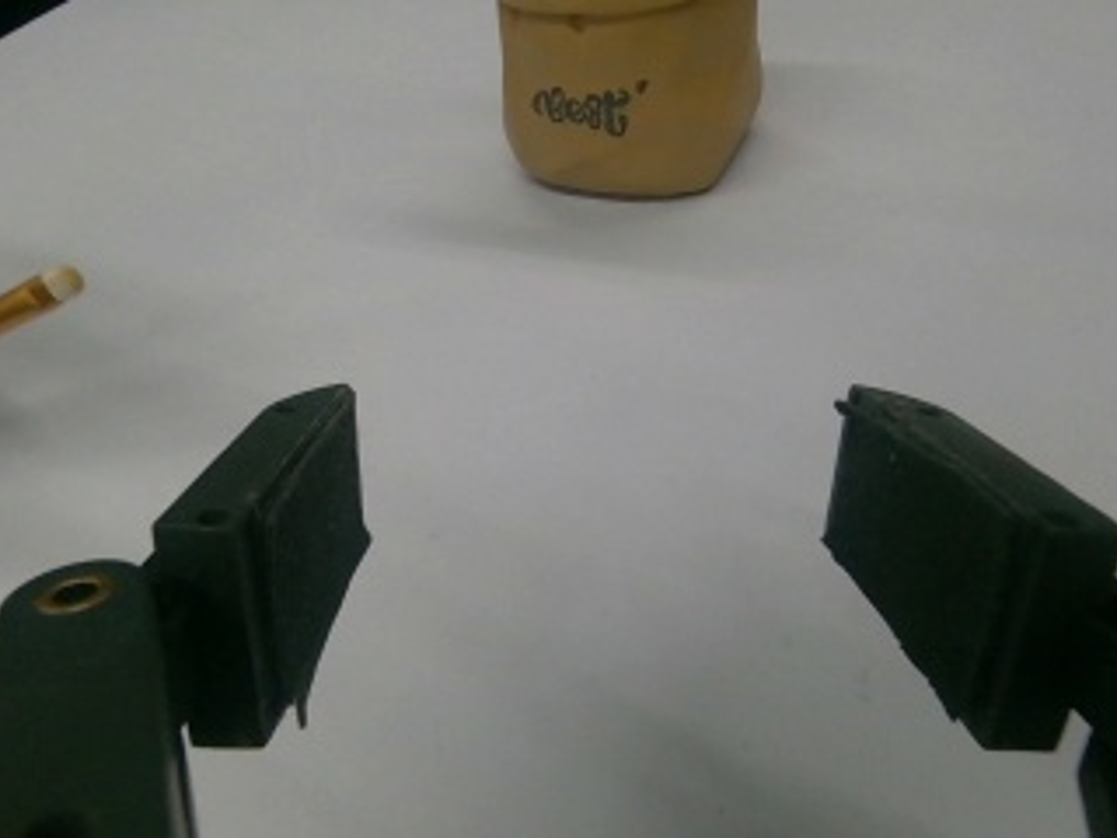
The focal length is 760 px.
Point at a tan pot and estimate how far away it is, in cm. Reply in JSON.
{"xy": [633, 78], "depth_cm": 21.0}
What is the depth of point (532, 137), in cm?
24.2
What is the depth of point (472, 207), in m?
0.263
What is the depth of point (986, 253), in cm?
19.6
